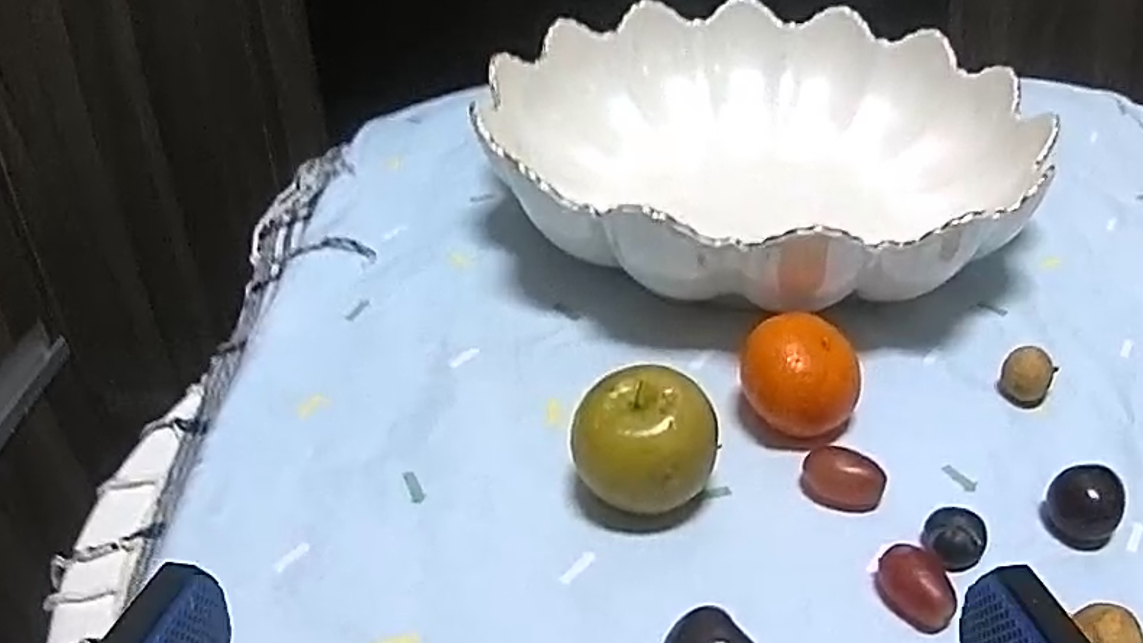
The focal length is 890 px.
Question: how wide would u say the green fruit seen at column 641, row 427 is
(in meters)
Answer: 0.046

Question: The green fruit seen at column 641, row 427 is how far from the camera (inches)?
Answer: 10.6

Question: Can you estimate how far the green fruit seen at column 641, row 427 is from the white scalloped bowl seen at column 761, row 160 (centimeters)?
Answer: 25.8

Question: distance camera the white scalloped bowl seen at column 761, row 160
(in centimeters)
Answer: 48.2

